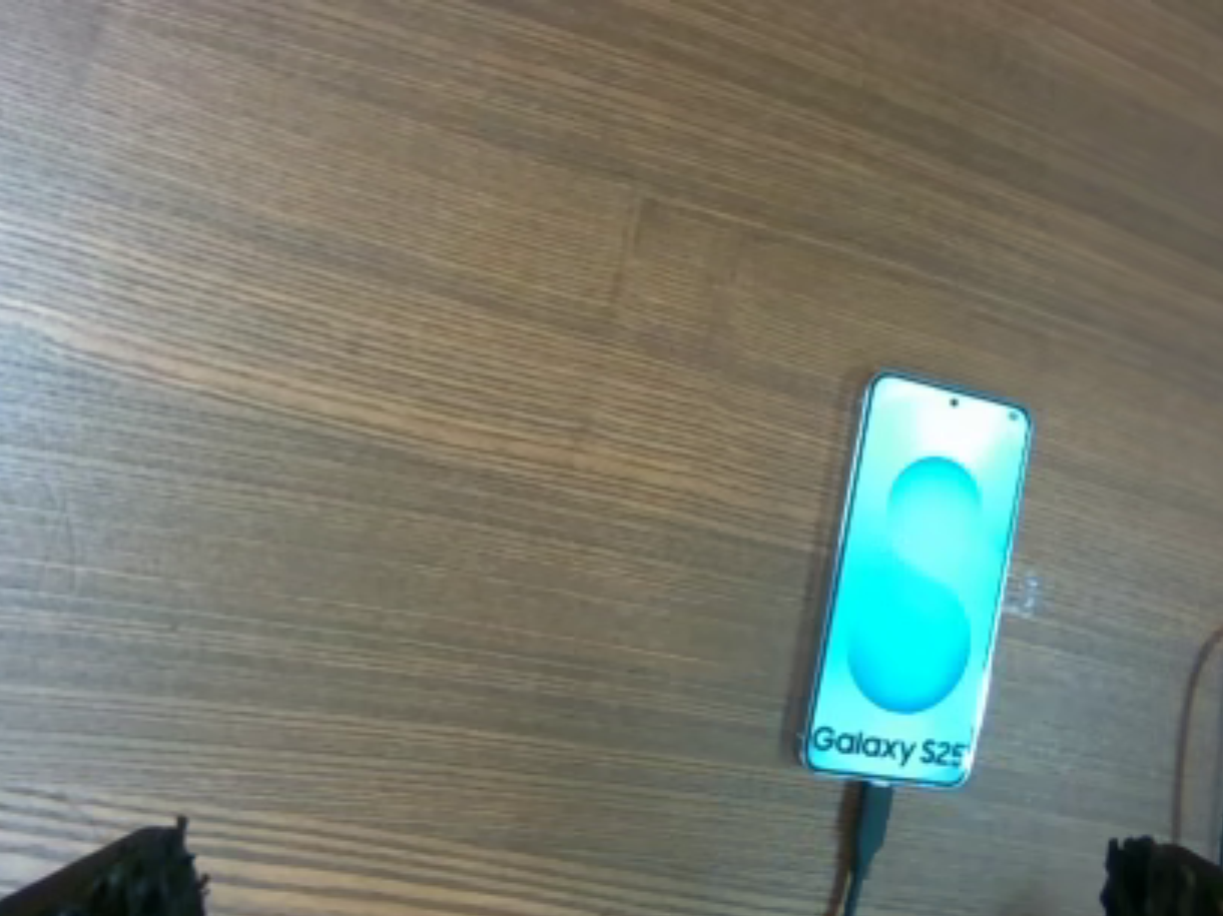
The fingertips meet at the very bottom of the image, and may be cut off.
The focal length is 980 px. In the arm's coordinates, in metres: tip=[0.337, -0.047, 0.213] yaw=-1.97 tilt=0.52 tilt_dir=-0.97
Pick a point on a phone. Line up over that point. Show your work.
Phone: pixel (899, 689)
Where the gripper would land: (454, 631)
Error right in the picture ≈ 0.160 m
Error up in the picture ≈ -0.024 m
Picture right, in the arm's axes = (cos(yaw), sin(yaw)) = (cos(-1.97), sin(-1.97)) = (-0.389, -0.921)
Picture up, in the arm's axes = (-sin(yaw), cos(yaw)) = (0.921, -0.389)
Move = error right · picture right + error up · picture up = 0.160 · (-0.389, -0.921) + (-0.024) · (0.921, -0.389) = (-0.084, -0.138) m
New position = tip + move = (0.337, -0.047) + (-0.084, -0.138) = (0.253, -0.185) m
Distance to move = √((-0.084)² + (-0.138)²) = 0.162 m
Lined up before the move (within 0.02 m)? 0.162 ≥ 0.02, so no
